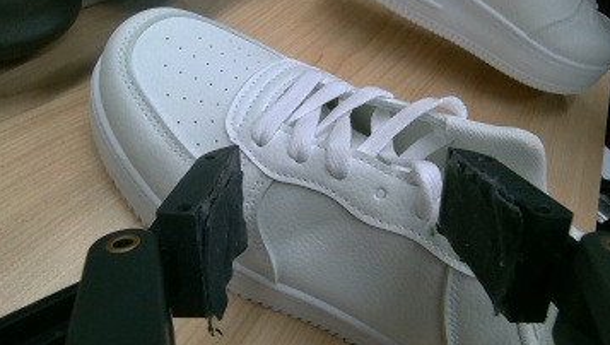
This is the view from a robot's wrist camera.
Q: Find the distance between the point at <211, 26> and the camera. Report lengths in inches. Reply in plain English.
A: The point at <211, 26> appears at a camera distance of 7.0in.
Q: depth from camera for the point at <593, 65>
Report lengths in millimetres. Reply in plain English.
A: The point at <593, 65> is at a depth of 299mm.
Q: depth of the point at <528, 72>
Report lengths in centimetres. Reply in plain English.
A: The distance between the lens and the point at <528, 72> is 29.9cm.
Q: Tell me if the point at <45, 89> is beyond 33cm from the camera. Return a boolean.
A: False
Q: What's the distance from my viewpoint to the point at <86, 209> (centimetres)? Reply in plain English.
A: The camera sees the point at <86, 209> at a depth of 17.2cm.
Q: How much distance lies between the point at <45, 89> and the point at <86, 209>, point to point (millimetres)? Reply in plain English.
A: The 3D distance between the point at <45, 89> and the point at <86, 209> comes to 71mm.
